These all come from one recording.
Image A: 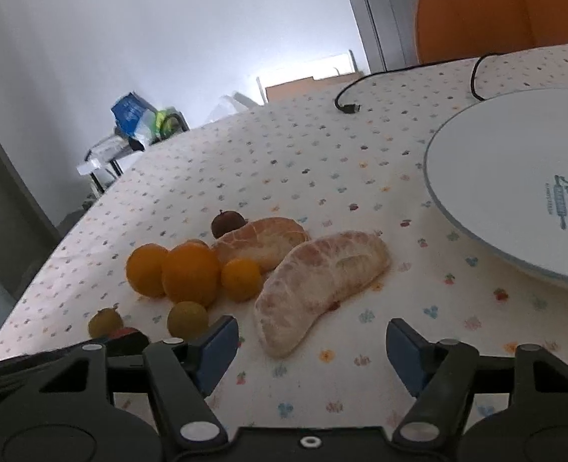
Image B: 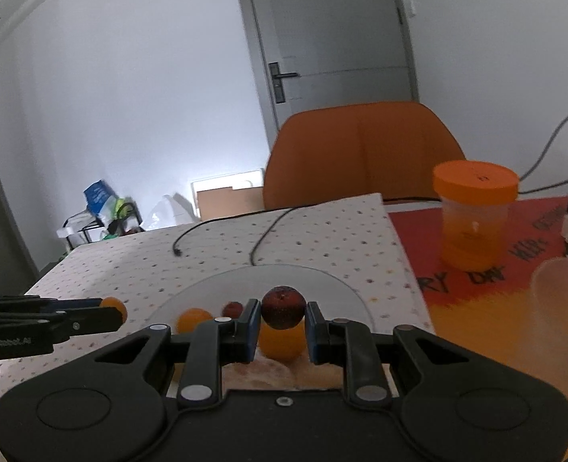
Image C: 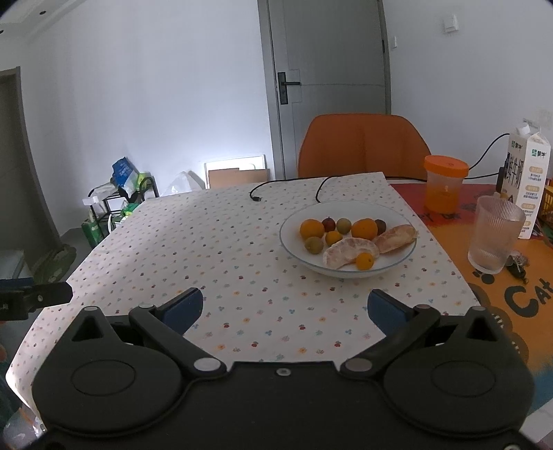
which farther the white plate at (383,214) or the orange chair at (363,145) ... the orange chair
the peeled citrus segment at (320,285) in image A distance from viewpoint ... 201mm
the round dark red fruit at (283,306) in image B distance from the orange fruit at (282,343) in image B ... 108mm
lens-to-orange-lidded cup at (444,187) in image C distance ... 449mm
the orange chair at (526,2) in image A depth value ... 495mm
